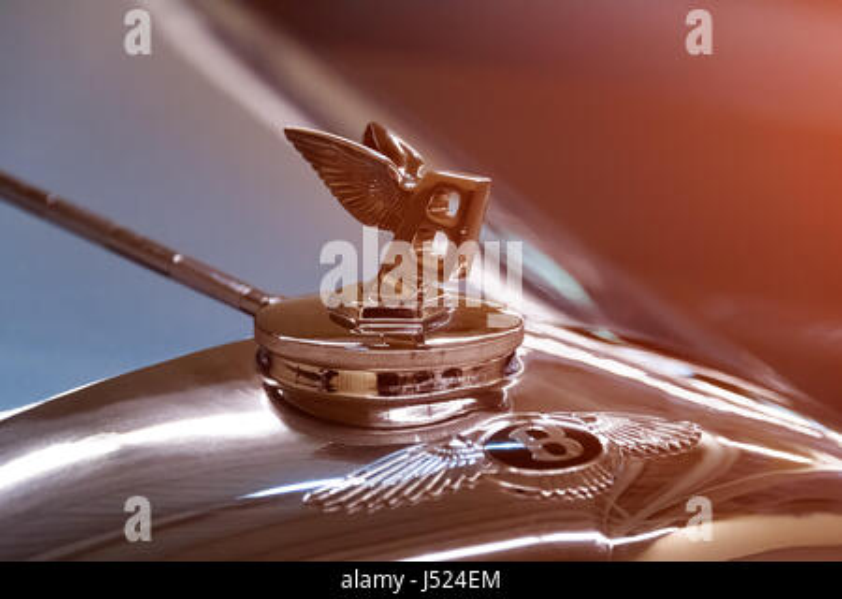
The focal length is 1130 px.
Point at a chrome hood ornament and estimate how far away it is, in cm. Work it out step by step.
Position in the image: (513, 461)
Opposite edges: (304, 498), (700, 431)
Span in the image = √((700 - 304)² + (498 - 431)²) = 402 px
True span ≈ 10.0 cm
Distance from the camera = focal length · true span / span in the image = 1130 · 10.0 / 402 = 28.1 cm
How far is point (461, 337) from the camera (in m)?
0.302
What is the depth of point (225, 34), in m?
0.398
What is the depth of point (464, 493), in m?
0.268
